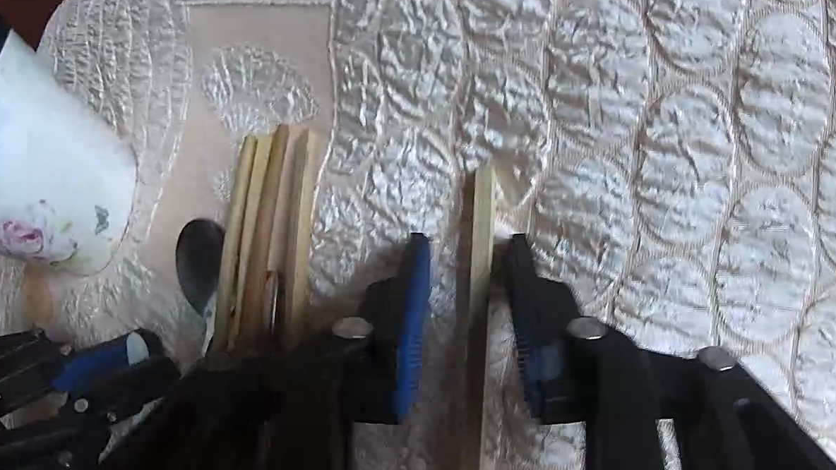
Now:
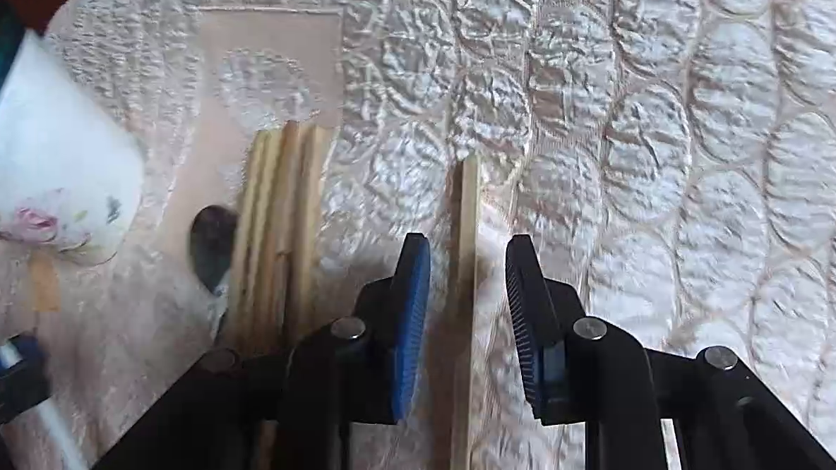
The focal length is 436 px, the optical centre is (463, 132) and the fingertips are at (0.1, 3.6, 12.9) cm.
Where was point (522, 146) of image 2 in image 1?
[540, 159]
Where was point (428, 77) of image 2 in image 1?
[432, 76]
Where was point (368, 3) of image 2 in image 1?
out of view
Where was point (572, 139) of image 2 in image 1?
[599, 149]
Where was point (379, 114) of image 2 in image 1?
[377, 118]
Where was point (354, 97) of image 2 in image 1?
[349, 98]
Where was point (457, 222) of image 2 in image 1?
[468, 244]
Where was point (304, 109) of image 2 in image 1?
[296, 111]
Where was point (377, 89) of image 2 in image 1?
[375, 90]
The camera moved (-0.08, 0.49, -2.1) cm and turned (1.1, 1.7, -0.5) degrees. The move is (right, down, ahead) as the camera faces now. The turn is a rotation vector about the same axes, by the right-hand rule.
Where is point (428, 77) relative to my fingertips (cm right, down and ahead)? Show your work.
Match in image 1: (432, 76)
Lens distortion: small
With the camera's turn undone = (432, 76) rotated by (-1.1, -1.7, 0.5) degrees = (420, 84)
Shift in x = 420 - 428 = -8 px, too small to triangulate
Estimated depth ≈ 15.9 cm
Right of the camera = (x - centre x) · depth / focal length = (428 - 463) · 15.9 / 436 = -1.3 cm
Down from the camera = (y - centre y) · depth / focal length = (77 - 132) · 15.9 / 436 = -2.0 cm
Offset = (right, down, depth) - fingertips = (-1.3, -2.0, 15.9) - (0.1, 3.6, 12.9) = (-1.4, -5.6, 3.0) cm
Between the fingers? no
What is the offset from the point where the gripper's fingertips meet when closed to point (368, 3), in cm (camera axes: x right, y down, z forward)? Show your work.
Match in image 1: out of view, so can't triangulate
Estimated depth ≈ 16.3 cm
Right of the camera ≈ -3.7 cm
Down from the camera ≈ -5.1 cm
Offset = (right, down, depth) - fingertips = (-3.7, -5.1, 16.3) - (0.1, 3.6, 12.9) = (-3.8, -8.7, 3.4) cm
Between the fingers? no
